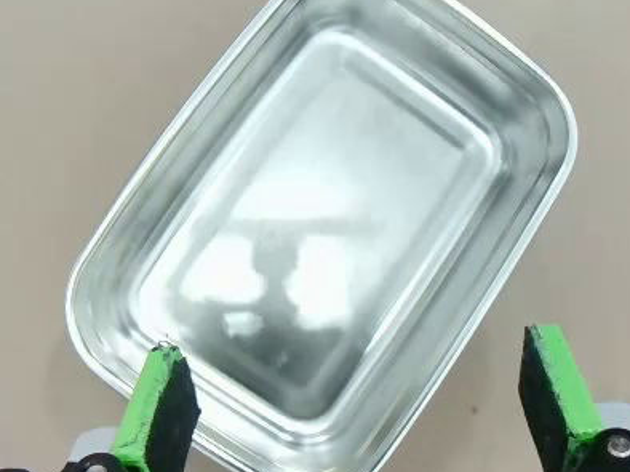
[request] Taking the spot at (589, 415) as the reference, how far behind it is the spot at (482, 252) in depth?
[reply] Around 14.5 cm deeper.
